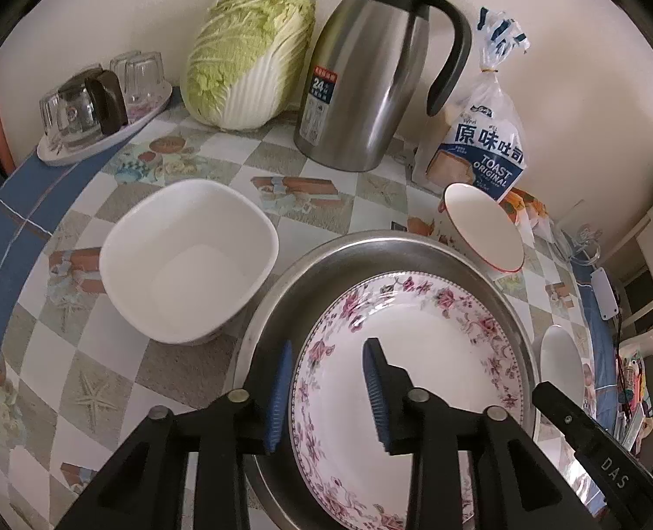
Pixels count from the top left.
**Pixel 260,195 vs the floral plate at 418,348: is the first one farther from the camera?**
Yep

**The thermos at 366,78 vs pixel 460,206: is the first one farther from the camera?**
Nope

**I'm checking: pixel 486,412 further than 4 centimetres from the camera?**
Yep

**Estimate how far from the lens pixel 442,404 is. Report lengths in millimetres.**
70 millimetres

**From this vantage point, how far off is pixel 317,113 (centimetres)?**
27.2 centimetres

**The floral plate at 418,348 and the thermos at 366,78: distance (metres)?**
0.259 metres

